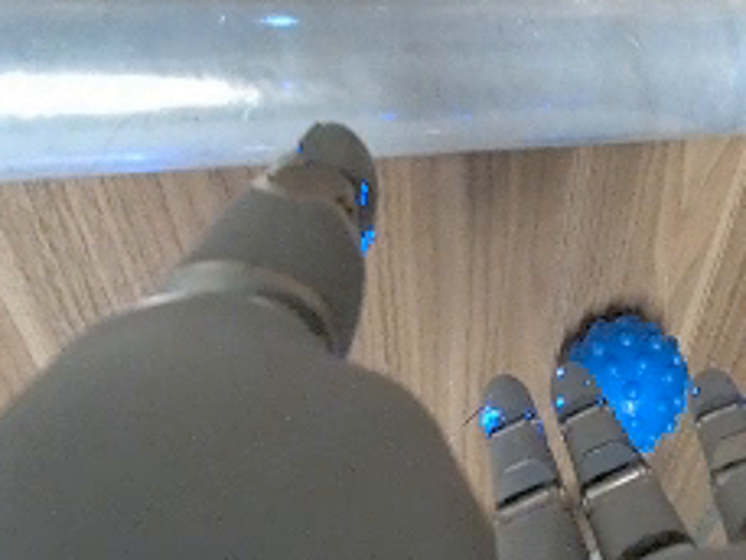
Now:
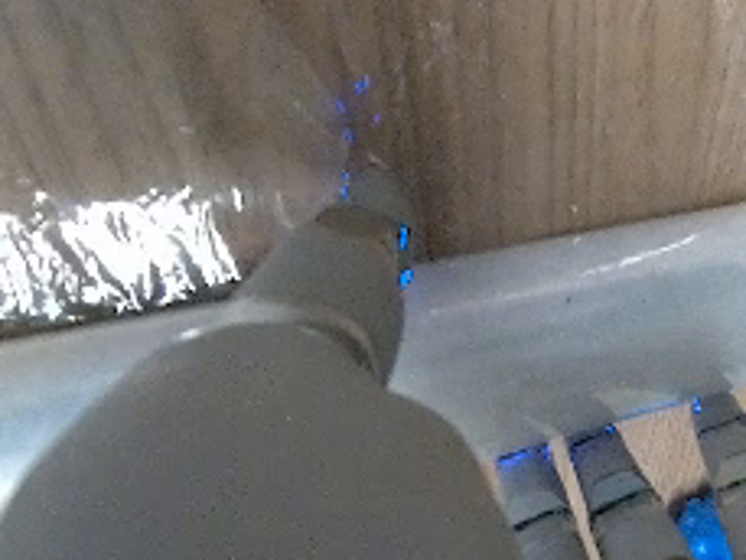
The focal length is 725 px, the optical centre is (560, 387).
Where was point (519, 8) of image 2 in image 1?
out of view
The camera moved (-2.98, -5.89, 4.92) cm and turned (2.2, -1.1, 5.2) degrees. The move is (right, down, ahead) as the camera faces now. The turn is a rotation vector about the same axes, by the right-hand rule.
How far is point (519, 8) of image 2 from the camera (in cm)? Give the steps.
Same point in image 1: out of view, so can't triangulate
Depth by eye ≈ 14.7 cm
